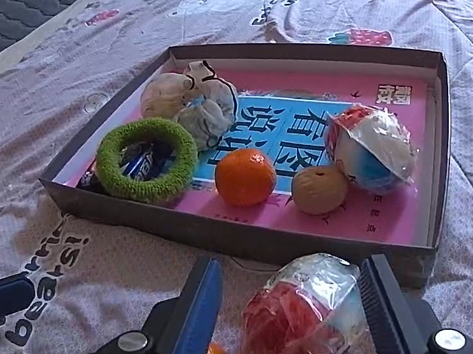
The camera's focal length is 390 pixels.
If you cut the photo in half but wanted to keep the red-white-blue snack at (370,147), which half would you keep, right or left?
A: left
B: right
B
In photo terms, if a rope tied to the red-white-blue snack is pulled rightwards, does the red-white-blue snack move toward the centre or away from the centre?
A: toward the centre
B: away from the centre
B
